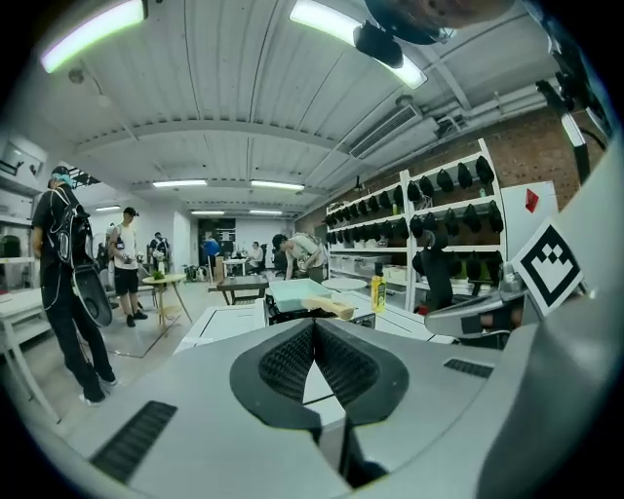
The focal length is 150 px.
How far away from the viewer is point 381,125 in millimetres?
1707

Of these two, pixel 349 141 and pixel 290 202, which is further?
pixel 290 202

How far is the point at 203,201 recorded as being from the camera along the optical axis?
15.140ft

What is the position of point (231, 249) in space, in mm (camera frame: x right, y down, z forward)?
(-2997, 75, 5118)

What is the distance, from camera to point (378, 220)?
214.0 centimetres

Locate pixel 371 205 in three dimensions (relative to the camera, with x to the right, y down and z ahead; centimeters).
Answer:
(94.4, -65.9, 217.5)

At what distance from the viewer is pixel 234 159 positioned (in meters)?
2.745

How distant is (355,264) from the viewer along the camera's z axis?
2.563 metres

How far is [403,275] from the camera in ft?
5.873

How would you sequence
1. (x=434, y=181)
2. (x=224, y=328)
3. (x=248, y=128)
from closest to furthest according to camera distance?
1. (x=224, y=328)
2. (x=434, y=181)
3. (x=248, y=128)

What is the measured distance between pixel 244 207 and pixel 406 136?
16.988 ft

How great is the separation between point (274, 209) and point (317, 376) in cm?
561.0

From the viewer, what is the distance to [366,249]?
246.9 cm

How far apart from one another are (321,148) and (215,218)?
4.681m

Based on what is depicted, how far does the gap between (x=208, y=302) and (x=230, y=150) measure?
127.35 inches

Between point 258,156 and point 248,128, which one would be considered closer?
point 248,128

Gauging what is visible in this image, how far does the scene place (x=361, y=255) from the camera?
8.750ft

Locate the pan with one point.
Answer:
(298, 291)
